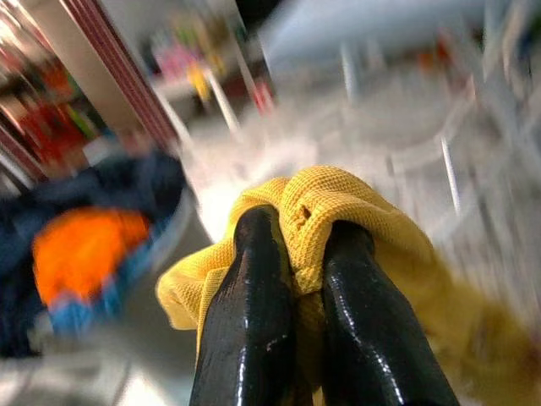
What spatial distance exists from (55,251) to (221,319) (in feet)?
1.865

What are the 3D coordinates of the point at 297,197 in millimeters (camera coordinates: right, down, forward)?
(6, -1, 80)

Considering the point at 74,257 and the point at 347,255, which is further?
the point at 74,257

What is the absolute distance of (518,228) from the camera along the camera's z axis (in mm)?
954

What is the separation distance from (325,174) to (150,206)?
0.563m

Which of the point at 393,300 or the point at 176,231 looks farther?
the point at 176,231

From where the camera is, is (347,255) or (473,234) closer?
(347,255)

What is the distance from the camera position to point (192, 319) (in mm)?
111

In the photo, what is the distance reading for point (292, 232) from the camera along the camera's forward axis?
0.073 meters

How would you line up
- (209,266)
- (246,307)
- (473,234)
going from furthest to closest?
1. (473,234)
2. (209,266)
3. (246,307)

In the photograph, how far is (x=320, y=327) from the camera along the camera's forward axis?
0.066m

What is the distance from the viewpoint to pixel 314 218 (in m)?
0.069

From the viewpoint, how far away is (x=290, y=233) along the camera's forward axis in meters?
0.073

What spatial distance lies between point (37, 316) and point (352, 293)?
57.5 cm

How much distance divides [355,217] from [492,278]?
997 millimetres

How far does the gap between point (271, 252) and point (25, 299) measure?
582 millimetres

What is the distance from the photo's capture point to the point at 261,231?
0.074m

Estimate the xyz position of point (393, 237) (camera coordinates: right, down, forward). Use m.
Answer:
(0.031, 0.009, 0.086)

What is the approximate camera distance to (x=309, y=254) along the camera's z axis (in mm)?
68

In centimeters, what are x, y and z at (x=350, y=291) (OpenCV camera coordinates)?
(1.4, 1.5, 6.0)

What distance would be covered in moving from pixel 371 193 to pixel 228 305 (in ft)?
0.162

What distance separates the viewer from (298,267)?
0.224ft

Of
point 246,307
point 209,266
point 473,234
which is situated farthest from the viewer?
point 473,234
